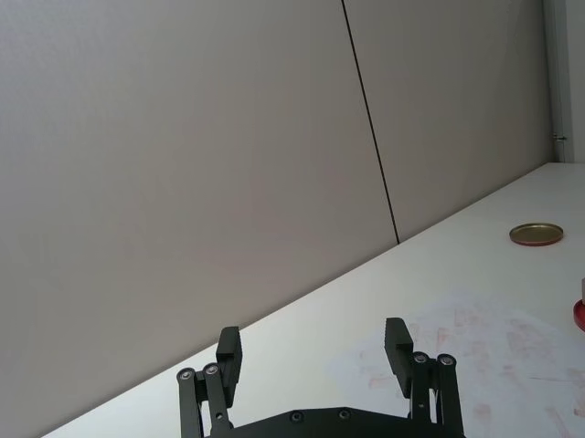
So how far away from us is the spot at (39, 355) in this picture in m? No need to be exact. Answer in JSON.
Answer:
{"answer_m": 0.40}
So how far away from us is the spot at (202, 237) in this picture in m? No need to be exact. Answer in JSON.
Answer:
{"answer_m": 0.47}
So how far away from us is the spot at (282, 236) in this picture in m? No need to be exact. Answer in JSON.
Answer:
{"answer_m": 0.52}
So how far away from us is the spot at (35, 357) in this picture in m? No need to be exact. Answer in JSON.
Answer:
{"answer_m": 0.40}
